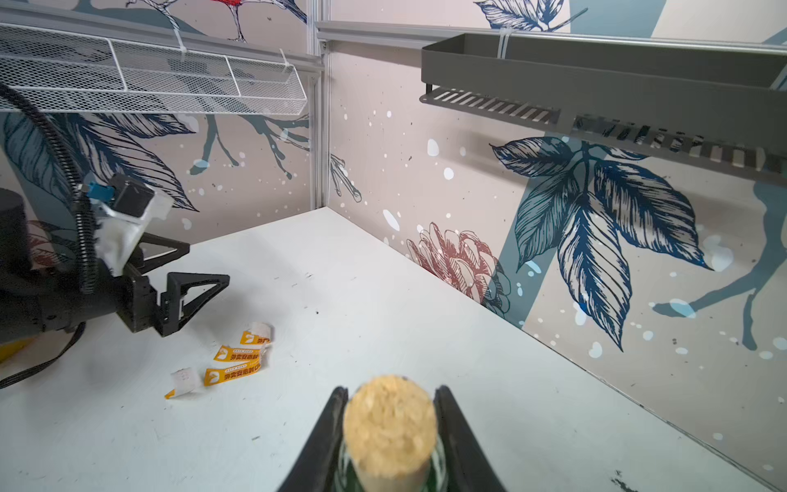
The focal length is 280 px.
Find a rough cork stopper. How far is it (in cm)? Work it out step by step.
Pixel: (389, 412)
Opposite edges: (344, 433), (436, 433)
Size in the image = 436 - 344 = 92 px
Actual size: about 2.3 cm
Depth = focal length * actual size / size in the image = 280 * 2.3 / 92 = 7.0 cm
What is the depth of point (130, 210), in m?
0.282
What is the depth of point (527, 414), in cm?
38.4
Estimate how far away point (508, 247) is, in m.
0.529
